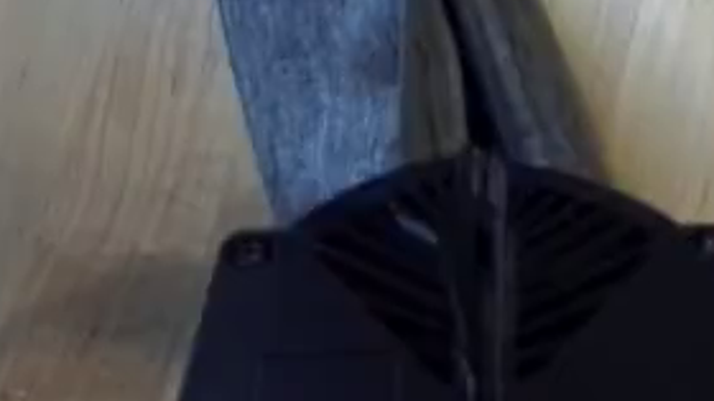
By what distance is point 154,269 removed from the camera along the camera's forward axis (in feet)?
0.923

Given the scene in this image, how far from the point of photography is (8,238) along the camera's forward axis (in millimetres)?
279

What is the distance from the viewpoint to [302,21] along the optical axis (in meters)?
0.237

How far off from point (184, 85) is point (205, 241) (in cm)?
4.7

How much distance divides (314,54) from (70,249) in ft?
0.321

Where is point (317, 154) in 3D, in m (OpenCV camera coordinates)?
(-0.010, -0.012, 0.240)

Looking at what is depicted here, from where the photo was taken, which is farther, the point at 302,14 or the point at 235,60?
the point at 235,60

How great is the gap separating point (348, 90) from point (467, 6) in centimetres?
3.8

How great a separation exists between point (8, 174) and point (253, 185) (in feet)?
0.223

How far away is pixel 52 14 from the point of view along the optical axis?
284mm

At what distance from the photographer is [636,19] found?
0.294m

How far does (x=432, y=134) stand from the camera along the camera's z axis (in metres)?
0.219

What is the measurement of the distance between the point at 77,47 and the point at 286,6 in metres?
0.076

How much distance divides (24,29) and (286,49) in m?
0.088

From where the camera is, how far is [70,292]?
0.280 meters

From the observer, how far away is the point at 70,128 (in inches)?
11.12

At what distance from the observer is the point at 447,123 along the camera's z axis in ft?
0.715

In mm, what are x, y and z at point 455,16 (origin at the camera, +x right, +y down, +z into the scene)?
(22, -42, 210)

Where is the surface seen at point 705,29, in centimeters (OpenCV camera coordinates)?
(11.5, -5.7, 29.6)
